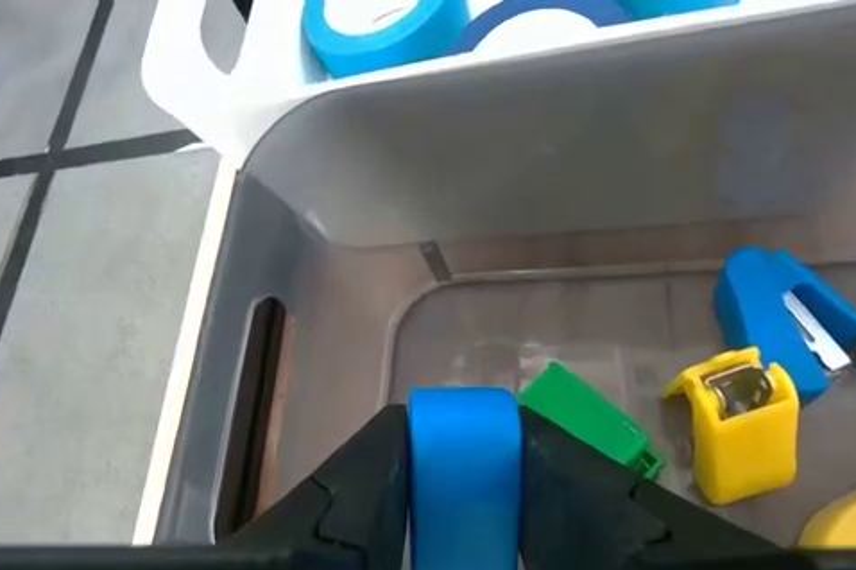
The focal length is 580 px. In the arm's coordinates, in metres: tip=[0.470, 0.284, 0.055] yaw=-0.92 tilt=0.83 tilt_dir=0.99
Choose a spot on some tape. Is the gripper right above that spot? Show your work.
Tape: at (464, 418)
Where the gripper would land: (460, 429)
Error right in the image ≈ 0.006 m
Error up in the image ≈ -0.003 m
Image right, in the arm's axes = (cos(yaw), sin(yaw)) = (cos(-0.92), sin(-0.92)) = (0.606, -0.796)
Image up, in the arm's axes = (-sin(yaw), cos(yaw)) = (0.796, 0.606)
Move = error right × image right + error up × image up = 0.006 × (0.606, -0.796) + (-0.003) × (0.796, 0.606) = (0.001, -0.007) m
New position = tip + move = (0.470, 0.284) + (0.001, -0.007) = (0.471, 0.277) m
Distance to move = √(0.001² + (-0.007)²) = 0.007 m
Lined up (within 0.02 m)? 0.007 < 0.02, so yes
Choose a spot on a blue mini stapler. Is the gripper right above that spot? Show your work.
Blue mini stapler: at (783, 312)
Where the gripper would land: (460, 429)
Error right in the image ≈ 0.071 m
Error up in the image ≈ 0.034 m
Image right, in the arm's axes = (cos(yaw), sin(yaw)) = (cos(-0.92), sin(-0.92)) = (0.606, -0.796)
Image up, in the arm's axes = (-sin(yaw), cos(yaw)) = (0.796, 0.606)
Move = error right × image right + error up × image up = 0.071 × (0.606, -0.796) + 0.034 × (0.796, 0.606) = (0.070, -0.036) m
New position = tip + move = (0.470, 0.284) + (0.070, -0.036) = (0.540, 0.248) m
Distance to move = √(0.070² + (-0.036)²) = 0.079 m
Lined up (within 0.02 m)? 0.079 ≥ 0.02, so no
